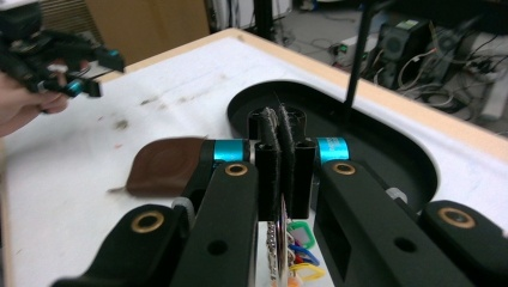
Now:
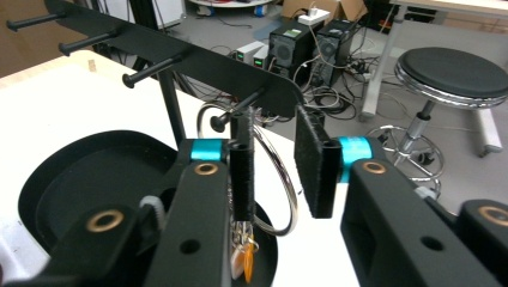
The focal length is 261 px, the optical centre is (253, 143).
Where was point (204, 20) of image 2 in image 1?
[306, 15]
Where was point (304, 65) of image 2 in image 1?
[415, 59]
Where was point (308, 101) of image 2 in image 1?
[413, 98]
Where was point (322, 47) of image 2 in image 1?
[441, 40]
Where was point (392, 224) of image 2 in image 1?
on the gripper
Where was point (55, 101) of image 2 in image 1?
[221, 62]
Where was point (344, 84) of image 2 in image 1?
[459, 83]
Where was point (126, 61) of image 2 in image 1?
hidden
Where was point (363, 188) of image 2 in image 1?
on the gripper
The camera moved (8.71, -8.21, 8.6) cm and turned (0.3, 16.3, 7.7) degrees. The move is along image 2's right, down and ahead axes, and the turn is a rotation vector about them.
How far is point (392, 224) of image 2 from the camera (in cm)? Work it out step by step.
Same point in image 1: it moves with the camera, so can't triangulate
Depth: about 5.5 cm
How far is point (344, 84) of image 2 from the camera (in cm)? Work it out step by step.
Same point in image 1: (459, 83)
Lens distortion: small
With the camera's turn undone = (459, 83) rotated by (-0.3, -16.3, -7.7) degrees = (351, 75)
Parallax in y = 75 - 84 = -9 px, too small to triangulate
Depth: about 170.5 cm
